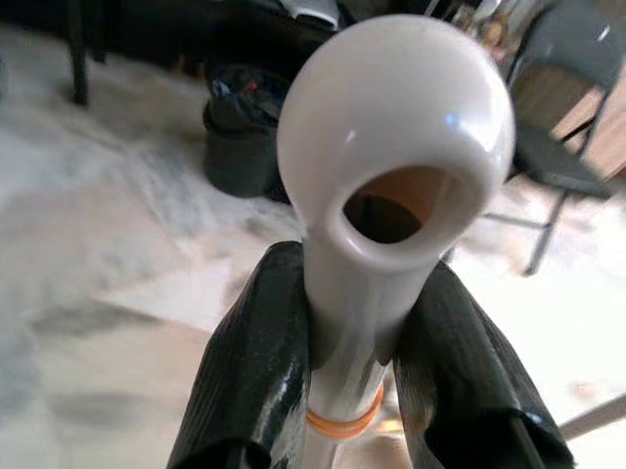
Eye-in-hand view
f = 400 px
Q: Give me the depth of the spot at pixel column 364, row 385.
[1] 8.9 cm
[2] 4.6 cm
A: [1]
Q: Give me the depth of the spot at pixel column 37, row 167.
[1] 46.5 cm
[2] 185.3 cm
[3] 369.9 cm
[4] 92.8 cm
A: [4]
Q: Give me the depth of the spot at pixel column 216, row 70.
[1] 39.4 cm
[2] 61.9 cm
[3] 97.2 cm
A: [3]
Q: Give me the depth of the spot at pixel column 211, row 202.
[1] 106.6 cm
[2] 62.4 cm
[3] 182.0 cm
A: [1]
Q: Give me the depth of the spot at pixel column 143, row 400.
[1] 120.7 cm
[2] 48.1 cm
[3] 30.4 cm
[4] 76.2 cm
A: [4]
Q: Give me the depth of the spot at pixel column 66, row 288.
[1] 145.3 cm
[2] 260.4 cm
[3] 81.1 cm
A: [3]
